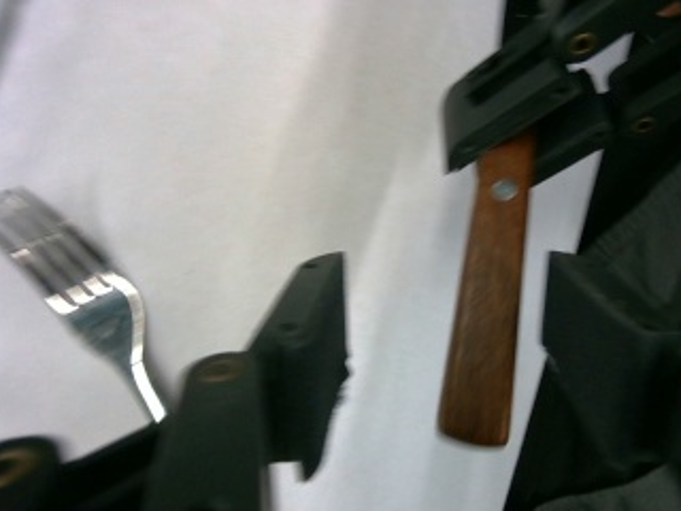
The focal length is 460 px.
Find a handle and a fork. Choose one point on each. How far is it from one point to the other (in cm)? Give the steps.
Handle: pixel (486, 320), depth ≈ 11.8 cm
Fork: pixel (73, 282), depth ≈ 16.4 cm
Difference across the image ≈ 14.0 cm
Depth difference = 16.4 - 11.8 = 4.6 cm
Distance = √(difference across the image² + depth difference²) = √(14.0² + 4.6²) = 14.7 cm
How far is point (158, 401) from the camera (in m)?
0.167
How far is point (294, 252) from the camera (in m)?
0.177
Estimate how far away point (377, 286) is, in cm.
18.2
